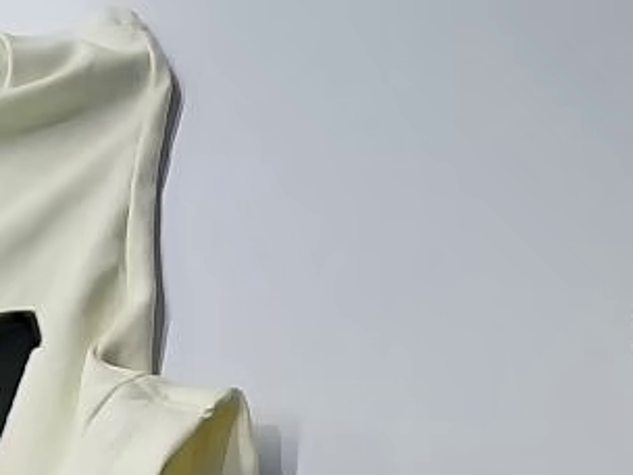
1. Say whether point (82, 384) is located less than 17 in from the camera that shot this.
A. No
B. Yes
B
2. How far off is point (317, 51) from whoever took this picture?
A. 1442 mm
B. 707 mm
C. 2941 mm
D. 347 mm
D
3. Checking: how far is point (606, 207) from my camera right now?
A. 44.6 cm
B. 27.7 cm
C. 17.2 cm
B
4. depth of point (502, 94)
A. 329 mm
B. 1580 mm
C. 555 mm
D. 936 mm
A
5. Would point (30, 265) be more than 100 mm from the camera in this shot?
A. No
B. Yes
B
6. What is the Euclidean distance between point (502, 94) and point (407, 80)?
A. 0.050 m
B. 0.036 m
A
